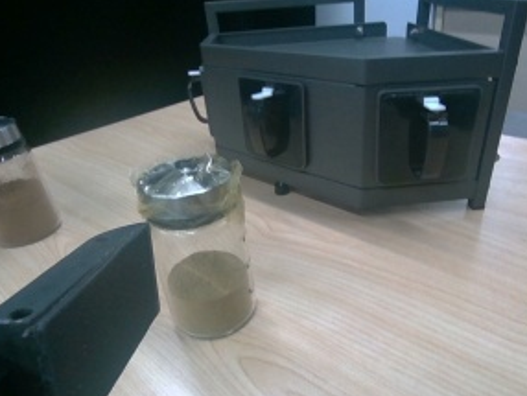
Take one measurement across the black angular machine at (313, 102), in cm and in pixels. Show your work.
True size ≈ 32.7 cm
Edge pixels: (207, 105), (508, 98)
Size in the image = √((508 − 207)² + (105 − 98)²) = 301 px
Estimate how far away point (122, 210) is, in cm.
45.9
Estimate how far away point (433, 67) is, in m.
0.326
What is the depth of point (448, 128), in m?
0.321
